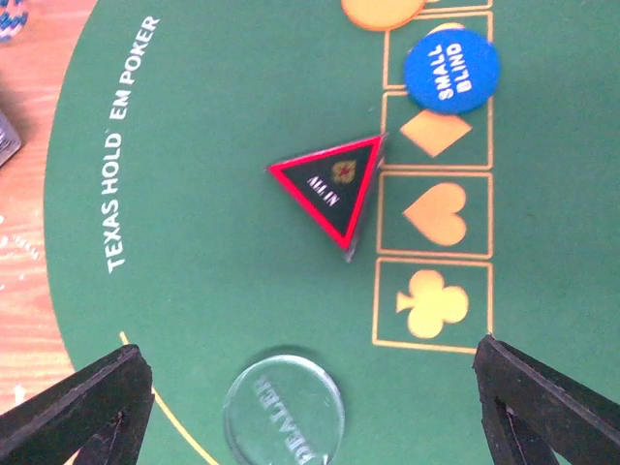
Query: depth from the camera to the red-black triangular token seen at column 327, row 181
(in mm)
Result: 195 mm
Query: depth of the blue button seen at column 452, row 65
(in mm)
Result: 198 mm
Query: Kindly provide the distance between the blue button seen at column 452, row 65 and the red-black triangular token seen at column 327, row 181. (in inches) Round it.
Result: 4 in
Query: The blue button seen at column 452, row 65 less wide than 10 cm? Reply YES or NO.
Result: YES
